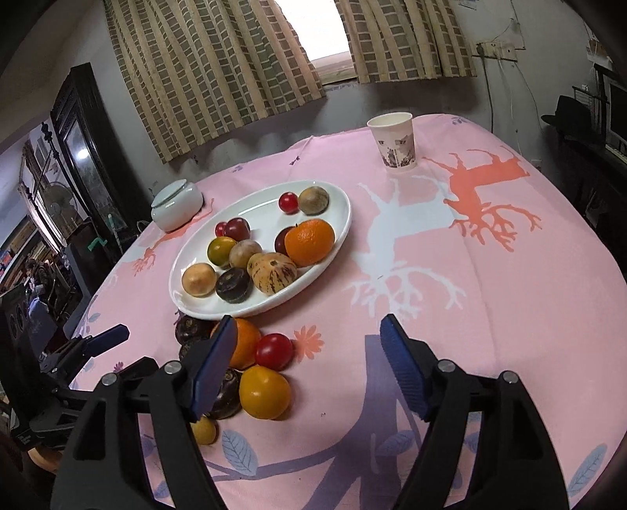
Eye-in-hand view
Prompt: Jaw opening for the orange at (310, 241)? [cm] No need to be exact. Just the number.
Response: 4

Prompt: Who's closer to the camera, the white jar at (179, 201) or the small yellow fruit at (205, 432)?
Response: small yellow fruit

